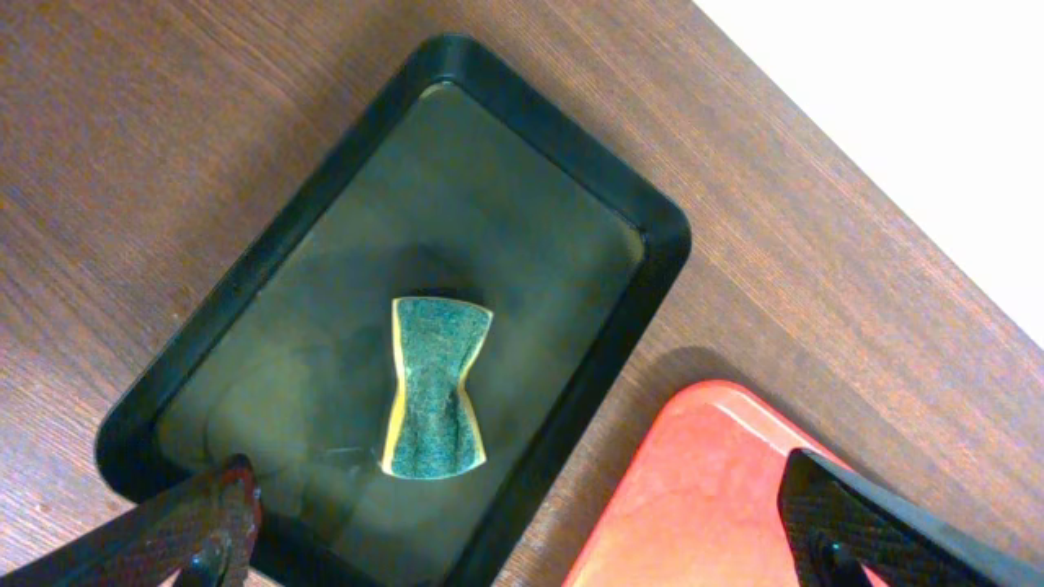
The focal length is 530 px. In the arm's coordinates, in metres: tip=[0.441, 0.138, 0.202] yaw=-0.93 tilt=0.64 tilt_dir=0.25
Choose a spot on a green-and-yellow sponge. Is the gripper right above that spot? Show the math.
Green-and-yellow sponge: at (437, 388)
Spot straight below the gripper: (421, 403)
Offset right in the picture ~ 0.008 m
Offset up in the picture ~ 0.008 m
Picture right, in the arm's axes = (cos(yaw), sin(yaw)) = (cos(-0.93), sin(-0.93)) = (0.598, -0.802)
Picture up, in the arm's axes = (-sin(yaw), cos(yaw)) = (0.802, 0.598)
Move = offset right * picture right + offset up * picture up = 0.008 * (0.598, -0.802) + 0.008 * (0.802, 0.598) = (0.011, -0.002) m
Goal = tip + move = (0.441, 0.138) + (0.011, -0.002) = (0.452, 0.136) m
Distance to move = sqrt(0.011**2 + (-0.002)**2) = 0.011 m
Lined up (within 0.02 m)? 0.011 < 0.02, so yes
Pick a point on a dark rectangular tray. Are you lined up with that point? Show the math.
Dark rectangular tray: at (539, 214)
Spot straight below the gripper: (421, 403)
Offset right in the picture ~ 0.071 m
Offset up in the picture ~ 0.112 m
Picture right, in the arm's axes = (cos(yaw), sin(yaw)) = (cos(-0.93), sin(-0.93)) = (0.598, -0.802)
Picture up, in the arm's axes = (-sin(yaw), cos(yaw)) = (0.802, 0.598)
Move = offset right * picture right + offset up * picture up = 0.071 * (0.598, -0.802) + 0.112 * (0.802, 0.598) = (0.132, 0.010) m
Goal = tip + move = (0.441, 0.138) + (0.132, 0.010) = (0.573, 0.148) m
Distance to move = sqrt(0.132**2 + 0.010**2) = 0.132 m
Lined up (within 0.02 m)? 0.132 >= 0.02, so no
